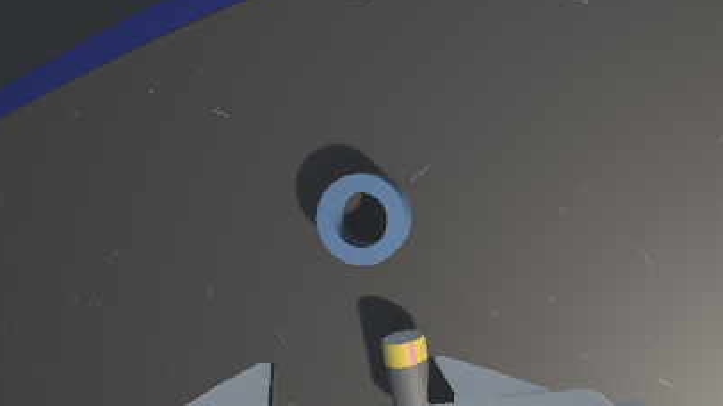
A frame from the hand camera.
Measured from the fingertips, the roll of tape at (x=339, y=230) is 7.1 in away.
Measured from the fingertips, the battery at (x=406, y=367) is 6.7 in away.
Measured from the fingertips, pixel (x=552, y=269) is 7.8 in away.
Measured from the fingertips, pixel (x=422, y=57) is 8.7 in away.
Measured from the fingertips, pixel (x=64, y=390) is 15.0 in away.
